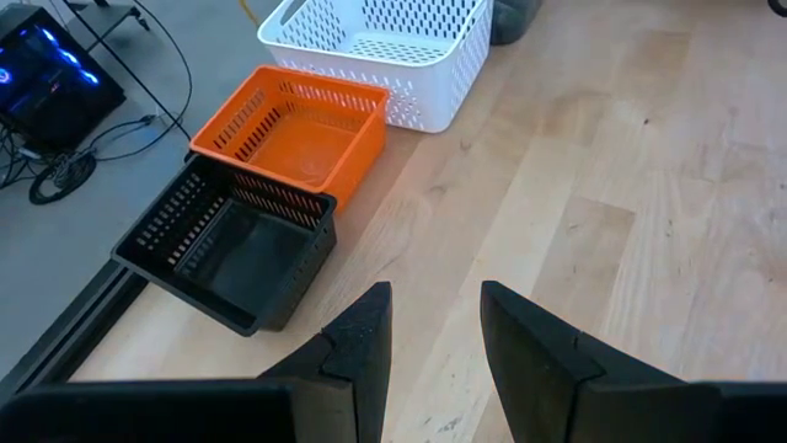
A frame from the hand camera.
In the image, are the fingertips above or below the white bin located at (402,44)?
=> Below
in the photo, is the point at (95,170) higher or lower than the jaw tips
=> Higher
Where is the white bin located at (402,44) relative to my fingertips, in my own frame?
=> Left by 1 centimeter, up by 9 centimeters, forward by 39 centimeters
